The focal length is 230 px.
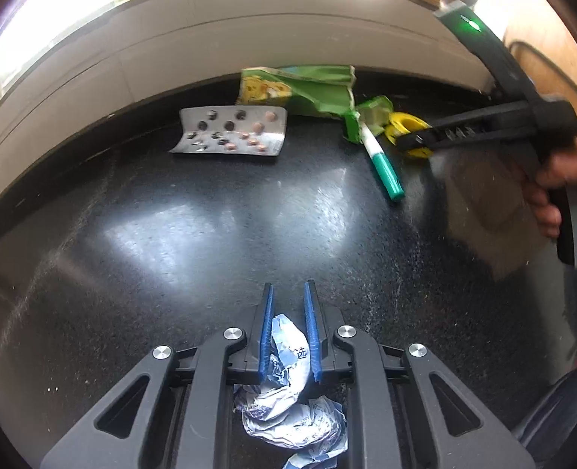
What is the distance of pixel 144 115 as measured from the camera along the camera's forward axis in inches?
8.47

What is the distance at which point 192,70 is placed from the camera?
20.3cm

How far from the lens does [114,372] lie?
10.7 cm

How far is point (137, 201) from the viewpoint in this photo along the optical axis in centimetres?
17.8

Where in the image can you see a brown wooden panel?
(549,52)

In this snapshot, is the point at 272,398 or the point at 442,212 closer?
the point at 272,398

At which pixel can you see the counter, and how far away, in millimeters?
[210,232], 163 millimeters

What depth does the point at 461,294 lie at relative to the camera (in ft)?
0.449

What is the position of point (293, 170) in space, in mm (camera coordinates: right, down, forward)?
(4, -55, 193)

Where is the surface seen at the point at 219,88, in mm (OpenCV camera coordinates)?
(-80, -171, 224)

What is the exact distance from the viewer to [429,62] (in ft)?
0.806

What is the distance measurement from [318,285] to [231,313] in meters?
0.057

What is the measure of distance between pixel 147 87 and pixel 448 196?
351 millimetres

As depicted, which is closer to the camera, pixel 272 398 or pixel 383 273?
pixel 272 398

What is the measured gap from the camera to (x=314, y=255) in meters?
0.154

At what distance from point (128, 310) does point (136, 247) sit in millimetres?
51

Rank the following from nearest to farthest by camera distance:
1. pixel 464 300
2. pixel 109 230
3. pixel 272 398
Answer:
pixel 272 398 → pixel 464 300 → pixel 109 230

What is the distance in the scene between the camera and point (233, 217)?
0.556 ft

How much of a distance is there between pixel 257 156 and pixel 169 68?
0.533 ft
